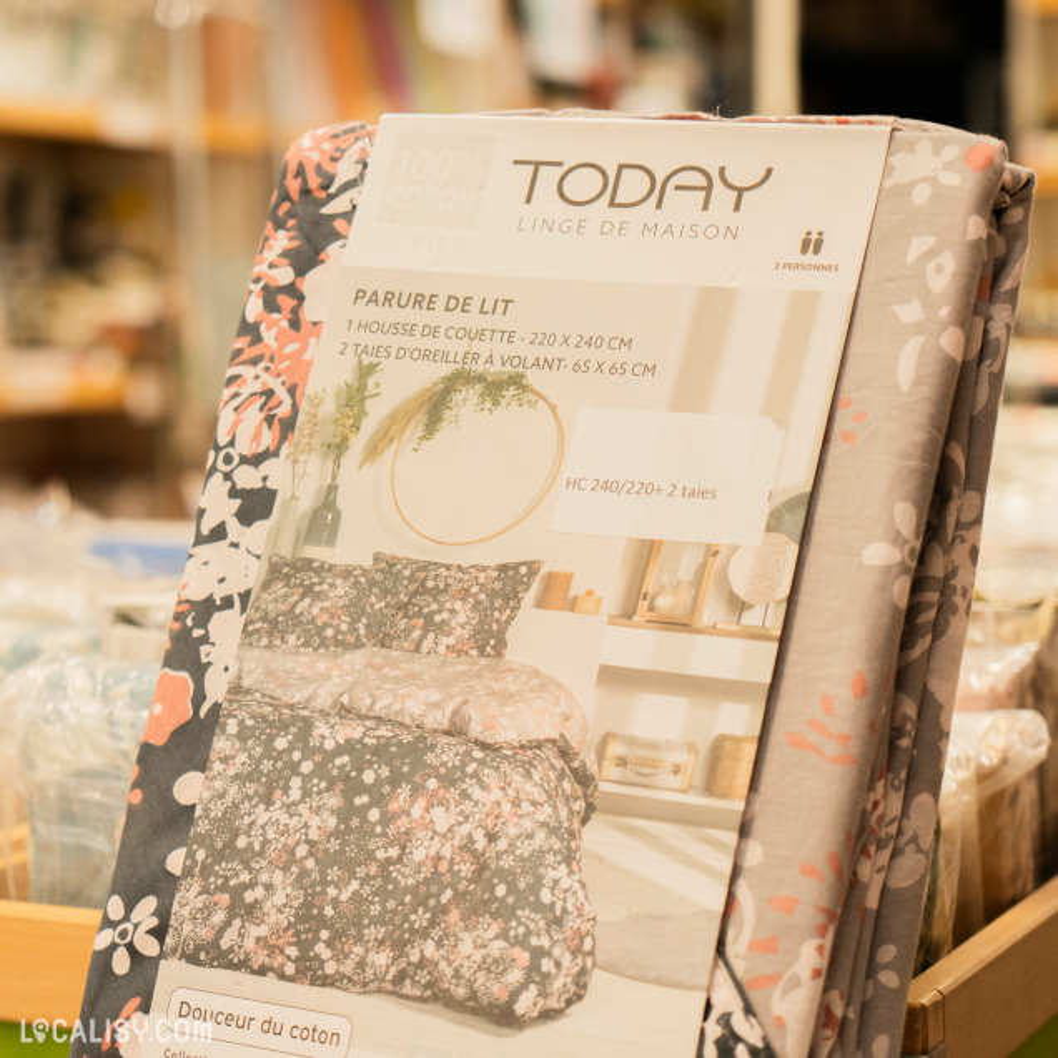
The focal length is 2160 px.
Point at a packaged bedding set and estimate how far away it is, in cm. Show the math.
Pixel: (571, 593)
Edge pixels: (325, 1052), (830, 120)
Size in pixels = sqrt((830 - 325)^2 + (1052 - 120)^2) = 1060 px
Physical size ≈ 38.0 cm
Depth = focal length * physical size / size in pixels = 2160 * 38.0 / 1060 = 77.4 cm
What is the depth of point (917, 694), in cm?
76.3
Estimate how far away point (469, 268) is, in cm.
82.5
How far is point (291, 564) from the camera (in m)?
0.812
